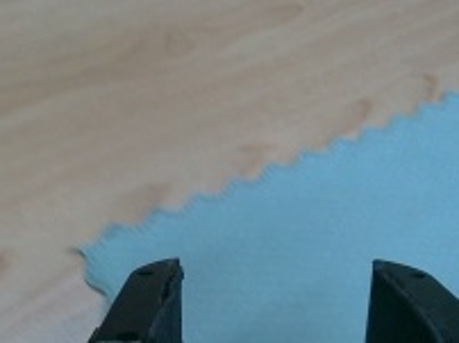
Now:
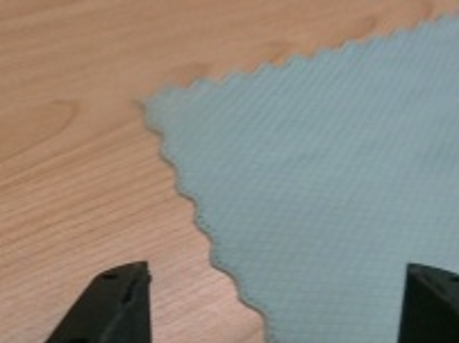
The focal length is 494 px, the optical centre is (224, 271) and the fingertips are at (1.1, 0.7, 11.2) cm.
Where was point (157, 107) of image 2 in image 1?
[102, 255]
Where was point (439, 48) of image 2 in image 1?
[446, 138]
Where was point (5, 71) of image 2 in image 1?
out of view
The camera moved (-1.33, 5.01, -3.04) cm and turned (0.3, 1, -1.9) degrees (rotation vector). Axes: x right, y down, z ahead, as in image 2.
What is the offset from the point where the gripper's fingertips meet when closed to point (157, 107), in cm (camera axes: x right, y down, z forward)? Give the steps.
Same point in image 1: (102, 255)
Lens distortion: small
Without the rotation = (102, 255) rotated by (-0.3, -1, 1.9) degrees = (93, 253)
Parallax in y = 253 − 107 = 146 px
Pixels from centre = 253 − 271 = -18 px
Depth = (focal length × move down − pixels from centre × move ahead) / parallax = (494 × 5.01 − (-18) × (-3.04)) / 146 = (2474.94 − 54.72) / 146 = 2420.22 / 146 = 16.6 cm
Right of the camera = (x − centre x) × depth / focal length = (157 − 224) × 16.6 / 494 = -2.3 cm
Down from the camera = (y − centre y) × depth / focal length = (107 − 271) × 16.6 / 494 = -5.5 cm
Offset = (right, down, depth) − fingertips = (-2.3, -5.5, 16.6) − (1.1, 0.7, 11.2) = (-3.4, -6.2, 5.4) cm
Would closing now pinch that exact spot? no
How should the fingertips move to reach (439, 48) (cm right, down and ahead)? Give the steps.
Same point in image 1: (446, 138)
Lens distortion: small
Without the rotation = (446, 138) rotated by (-0.3, -1, 1.9) degrees = (440, 149)
Parallax in y = 149 − 48 = 101 px
Pixels from centre = 149 − 271 = -122 px
Depth = (focal length × move down − pixels from centre × move ahead) / parallax = (494 × 5.01 − (-122) × (-3.04)) / 101 = (2474.94 − 370.88) / 101 = 2104.06 / 101 = 20.8 cm
Right of the camera = (x − centre x) × depth / focal length = (439 − 224) × 20.8 / 494 = 9.1 cm
Down from the camera = (y − centre y) × depth / focal length = (48 − 271) × 20.8 / 494 = -9.4 cm
Offset = (right, down, depth) − fingertips = (9.1, -9.4, 20.8) − (1.1, 0.7, 11.2) = (8.0, -10.1, 9.6) cm
Would closing now pinch that exact spot? no
